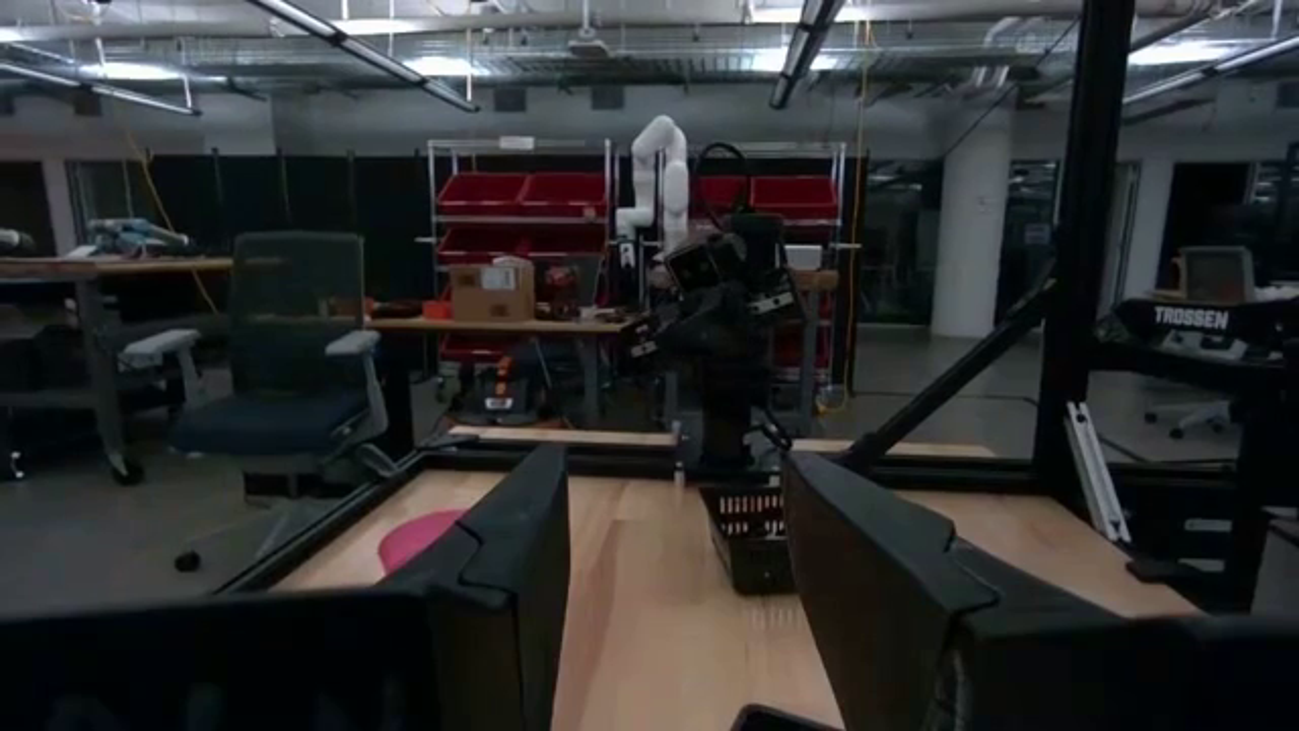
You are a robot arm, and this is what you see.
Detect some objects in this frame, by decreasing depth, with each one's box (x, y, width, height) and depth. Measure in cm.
1. red storage bin: [436, 227, 88, 37]; 412.8 cm
2. red storage bin: [522, 227, 85, 31]; 406.0 cm
3. red storage bin: [436, 173, 92, 42]; 403.2 cm
4. red storage bin: [520, 173, 87, 48]; 399.8 cm
5. cardboard box: [449, 264, 87, 59]; 284.4 cm
6. black office chair: [124, 231, 270, 325]; 233.0 cm
7. black plastic basket: [700, 487, 96, 108]; 59.5 cm
8. wooden workbench: [278, 471, 915, 260]; 45.7 cm

